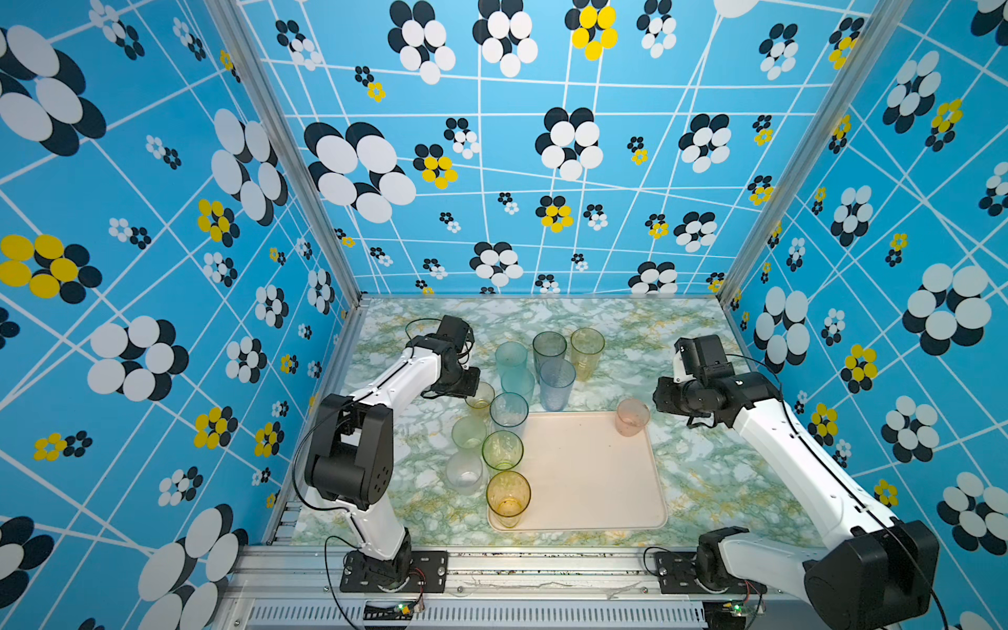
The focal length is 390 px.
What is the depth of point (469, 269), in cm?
119.3
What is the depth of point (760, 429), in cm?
51.0
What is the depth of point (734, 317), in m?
1.224
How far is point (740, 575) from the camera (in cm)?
60.8
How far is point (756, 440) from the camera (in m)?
0.521
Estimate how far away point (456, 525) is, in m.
0.813
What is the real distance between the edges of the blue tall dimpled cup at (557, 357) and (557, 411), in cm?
14.0
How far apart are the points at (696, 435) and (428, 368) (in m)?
0.681
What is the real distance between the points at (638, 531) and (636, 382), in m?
0.373
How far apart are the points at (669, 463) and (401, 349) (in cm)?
75.6
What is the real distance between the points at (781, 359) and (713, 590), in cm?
59.5
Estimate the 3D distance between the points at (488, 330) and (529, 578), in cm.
63.3
